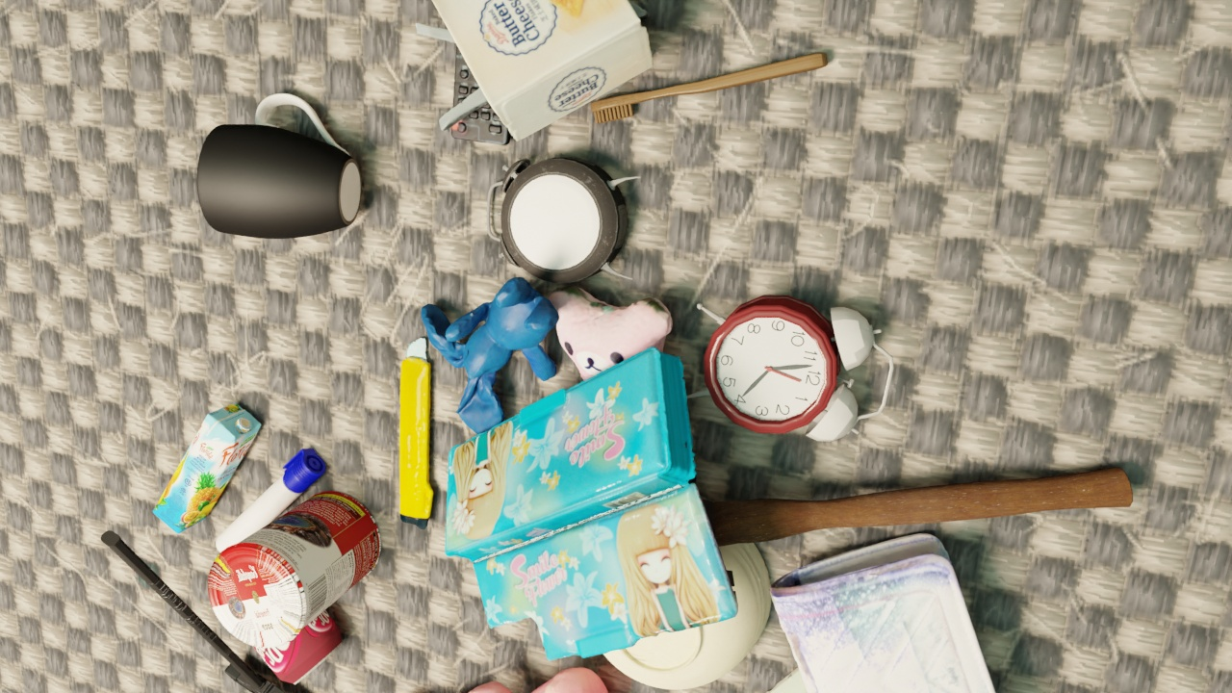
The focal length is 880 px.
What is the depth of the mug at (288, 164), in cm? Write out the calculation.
Edge pixels: (196, 171), (360, 171)
Physical size parallel to the image plane ≈ 12.7 cm
Size in the image = 360 − 196 = 164 px
Depth = focal length × physical size / size in the image = 880 × 12.7 / 164 = 68.1 cm
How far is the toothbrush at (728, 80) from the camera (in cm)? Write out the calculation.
Edge pixels: (592, 113), (828, 55)
Physical size parallel to the image plane ≈ 16.8 cm
Size in the image = √((828 − 592)² + (113 − 55)²) = 243 px
Depth = focal length × physical size / size in the image = 880 × 16.8 / 243 = 60.8 cm
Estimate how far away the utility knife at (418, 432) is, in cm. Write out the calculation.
Edge pixels: (416, 338), (415, 524)
Physical size parallel to the image plane ≈ 15.4 cm
Size in the image = √((416 − 415)² + (524 − 338)²) = 186 px
Depth = focal length × physical size / size in the image = 880 × 15.4 / 186 = 72.9 cm
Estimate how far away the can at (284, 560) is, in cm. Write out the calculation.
Edge pixels: (224, 628), (361, 503)
Physical size parallel to the image plane ≈ 15.3 cm
Size in the image = √((361 − 224)² + (628 − 503)²) = 185 px
Depth = focal length × physical size / size in the image = 880 × 15.3 / 185 = 72.8 cm
